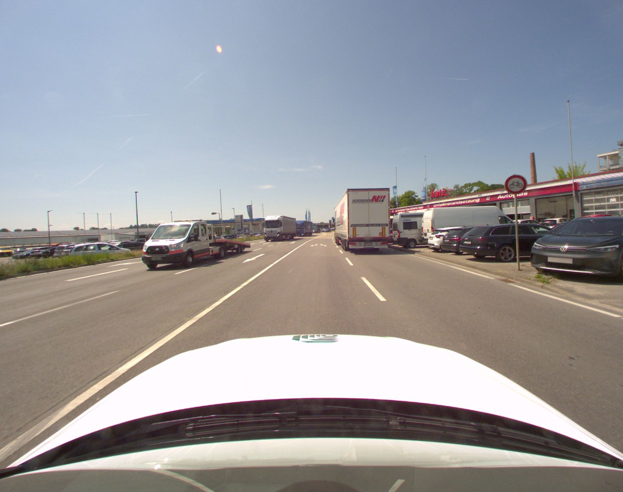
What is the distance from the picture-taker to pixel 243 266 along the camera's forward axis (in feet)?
39.9

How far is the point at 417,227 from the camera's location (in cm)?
2076

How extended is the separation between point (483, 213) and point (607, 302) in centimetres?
1416

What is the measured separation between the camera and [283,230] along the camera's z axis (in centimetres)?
4412

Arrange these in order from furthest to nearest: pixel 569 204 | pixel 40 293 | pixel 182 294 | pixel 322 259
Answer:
pixel 569 204, pixel 322 259, pixel 40 293, pixel 182 294

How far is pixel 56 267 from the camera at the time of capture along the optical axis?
13.6 meters

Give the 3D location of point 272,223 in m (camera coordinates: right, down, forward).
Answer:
(-6.12, -3.55, 43.49)

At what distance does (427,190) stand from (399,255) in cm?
3207

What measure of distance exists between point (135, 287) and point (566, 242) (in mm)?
12173

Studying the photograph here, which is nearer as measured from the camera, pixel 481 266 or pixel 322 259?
pixel 481 266

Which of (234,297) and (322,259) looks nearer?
(234,297)

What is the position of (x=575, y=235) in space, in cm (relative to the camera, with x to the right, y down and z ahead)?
(748, -32, 788)

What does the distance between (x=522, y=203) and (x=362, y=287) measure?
32.2m

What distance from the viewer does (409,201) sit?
2970 inches

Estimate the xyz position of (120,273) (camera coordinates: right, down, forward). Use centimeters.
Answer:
(-816, 113, 1198)

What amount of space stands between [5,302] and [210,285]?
4962mm

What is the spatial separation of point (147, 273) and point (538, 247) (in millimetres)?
13723

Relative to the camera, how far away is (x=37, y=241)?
2915 inches

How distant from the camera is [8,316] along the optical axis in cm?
570

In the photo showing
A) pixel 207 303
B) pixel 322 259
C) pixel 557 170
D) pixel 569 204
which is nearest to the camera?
pixel 207 303

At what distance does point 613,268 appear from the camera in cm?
675

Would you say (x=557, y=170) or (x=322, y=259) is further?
(x=557, y=170)

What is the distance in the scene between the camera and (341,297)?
21.1ft
